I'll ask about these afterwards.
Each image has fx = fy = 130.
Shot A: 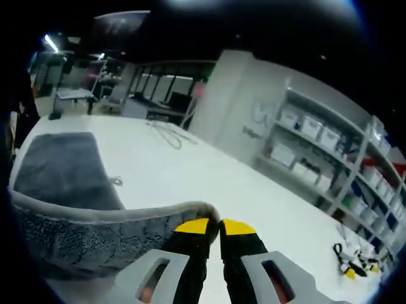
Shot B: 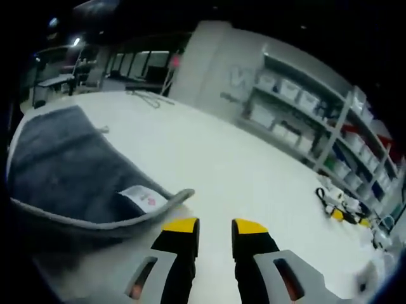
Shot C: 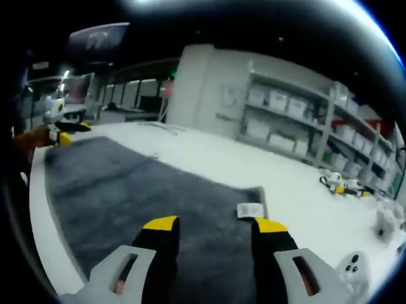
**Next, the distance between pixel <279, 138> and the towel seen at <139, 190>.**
roughly 2374 mm

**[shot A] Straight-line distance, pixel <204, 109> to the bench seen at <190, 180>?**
2538 mm or so.

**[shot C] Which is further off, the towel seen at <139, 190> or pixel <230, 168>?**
Pixel <230, 168> is further.

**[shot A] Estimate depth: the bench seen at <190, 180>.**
Estimated at 444 mm.

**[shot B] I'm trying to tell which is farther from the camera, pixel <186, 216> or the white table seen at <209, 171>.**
The white table seen at <209, 171> is further away.

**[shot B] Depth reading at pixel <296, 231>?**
About 223 mm from the camera.

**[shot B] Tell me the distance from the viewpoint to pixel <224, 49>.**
Maybe 2079 mm.

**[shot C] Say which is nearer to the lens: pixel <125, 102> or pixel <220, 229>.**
It looks like pixel <220, 229> is nearer.

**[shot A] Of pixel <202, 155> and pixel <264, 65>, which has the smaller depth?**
Pixel <202, 155> is the nearer one.

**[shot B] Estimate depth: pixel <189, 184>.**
I'd say 254 mm.

